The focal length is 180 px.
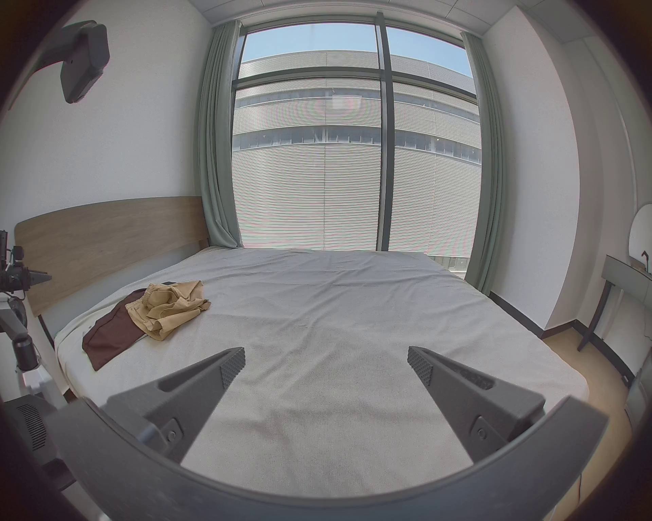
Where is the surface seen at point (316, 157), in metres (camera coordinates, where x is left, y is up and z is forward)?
(0.079, 0.878, 1.368)

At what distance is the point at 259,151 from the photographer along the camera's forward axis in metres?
1.334

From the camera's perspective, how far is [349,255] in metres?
1.299

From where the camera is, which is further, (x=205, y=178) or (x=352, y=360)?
(x=205, y=178)

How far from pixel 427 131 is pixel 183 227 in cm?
220.1

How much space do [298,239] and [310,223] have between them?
7.35 inches

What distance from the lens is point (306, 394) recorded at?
0.308m

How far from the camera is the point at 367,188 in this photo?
145.1 centimetres

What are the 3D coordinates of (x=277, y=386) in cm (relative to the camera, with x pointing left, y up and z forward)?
(10.5, -27.4, 32.4)

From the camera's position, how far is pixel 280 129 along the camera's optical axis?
128.8 cm

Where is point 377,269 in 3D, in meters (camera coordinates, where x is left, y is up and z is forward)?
(-0.305, -0.055, 1.017)

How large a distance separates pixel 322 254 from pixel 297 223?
0.415 meters

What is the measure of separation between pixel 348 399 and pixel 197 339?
0.457 meters

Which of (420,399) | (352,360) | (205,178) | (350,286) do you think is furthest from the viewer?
(205,178)

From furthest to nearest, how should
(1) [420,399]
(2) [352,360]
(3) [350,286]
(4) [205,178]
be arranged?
(4) [205,178] → (3) [350,286] → (2) [352,360] → (1) [420,399]

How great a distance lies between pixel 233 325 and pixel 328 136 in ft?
5.056

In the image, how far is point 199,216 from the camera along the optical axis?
1.337 meters

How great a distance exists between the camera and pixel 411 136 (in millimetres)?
1216

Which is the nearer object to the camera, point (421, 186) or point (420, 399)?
point (420, 399)

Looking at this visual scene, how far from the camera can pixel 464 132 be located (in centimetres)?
114.3

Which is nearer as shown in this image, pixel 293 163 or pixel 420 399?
pixel 420 399

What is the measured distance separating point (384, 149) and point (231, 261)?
1469 mm

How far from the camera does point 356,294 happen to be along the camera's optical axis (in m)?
0.736
